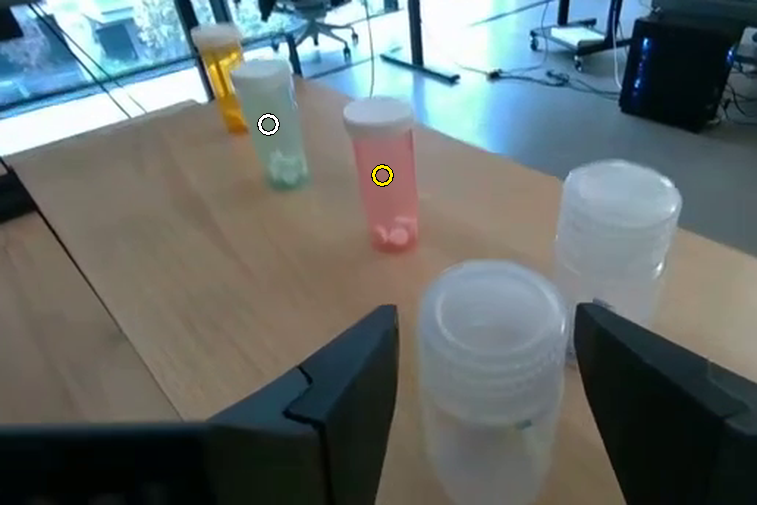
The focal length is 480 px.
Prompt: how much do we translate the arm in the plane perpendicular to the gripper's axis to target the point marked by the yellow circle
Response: The end effector points straight at the point marked by the yellow circle after shifting 3.7cm left and 1.5cm up.

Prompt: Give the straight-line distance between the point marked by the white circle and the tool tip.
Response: The point marked by the white circle is located 16.9cm from the end effector's fingertips.

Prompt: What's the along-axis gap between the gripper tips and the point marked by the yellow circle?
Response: Ignoring sideways offset, the point marked by the yellow circle is ahead of the fingertips along the gripper's axis by 8.7cm.

